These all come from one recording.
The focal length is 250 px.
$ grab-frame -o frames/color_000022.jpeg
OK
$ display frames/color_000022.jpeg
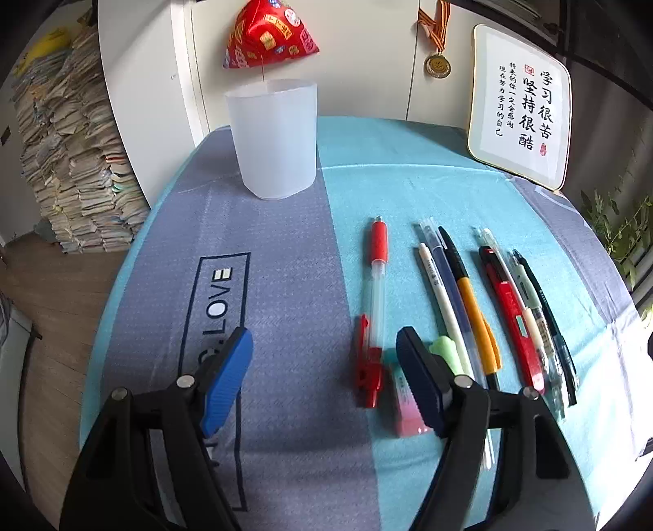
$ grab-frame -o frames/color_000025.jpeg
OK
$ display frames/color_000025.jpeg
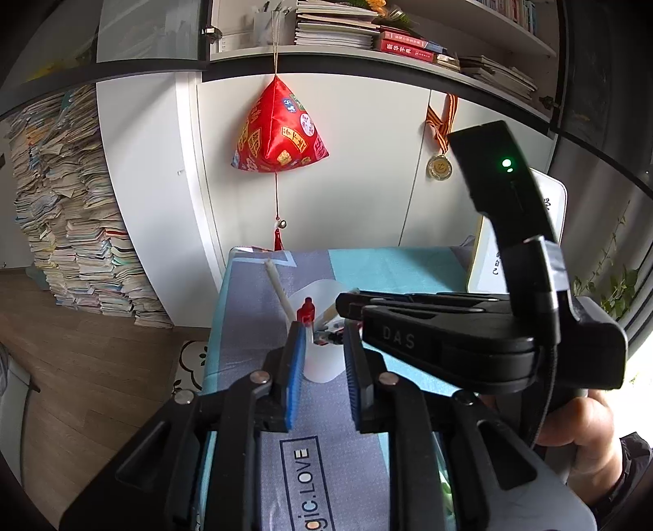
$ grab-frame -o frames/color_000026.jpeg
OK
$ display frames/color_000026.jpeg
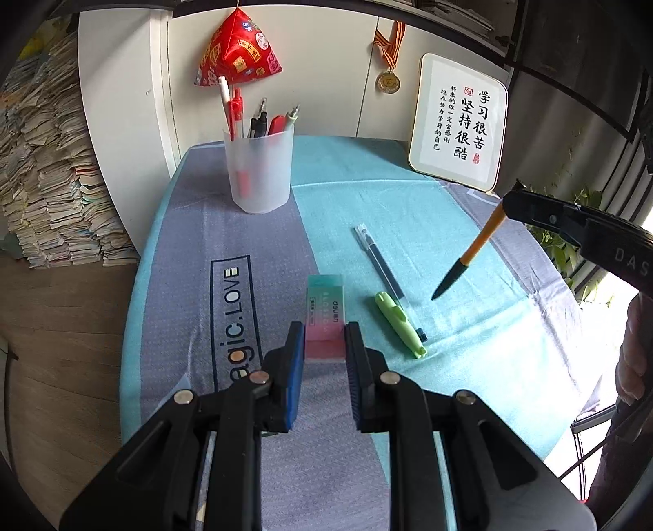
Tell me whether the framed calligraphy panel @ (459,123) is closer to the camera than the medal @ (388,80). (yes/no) yes
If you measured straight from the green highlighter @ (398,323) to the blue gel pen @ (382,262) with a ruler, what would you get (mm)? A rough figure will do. 73
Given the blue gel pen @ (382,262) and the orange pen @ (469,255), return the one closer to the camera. orange pen
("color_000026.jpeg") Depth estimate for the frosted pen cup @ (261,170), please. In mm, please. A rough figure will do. 237
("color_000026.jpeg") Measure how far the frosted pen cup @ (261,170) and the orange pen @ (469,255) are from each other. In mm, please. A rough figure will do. 208
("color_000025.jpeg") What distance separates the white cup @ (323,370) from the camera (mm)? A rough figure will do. 244
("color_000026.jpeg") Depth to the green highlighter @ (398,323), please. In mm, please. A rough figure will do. 196
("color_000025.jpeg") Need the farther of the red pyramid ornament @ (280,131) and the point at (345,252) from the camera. point at (345,252)
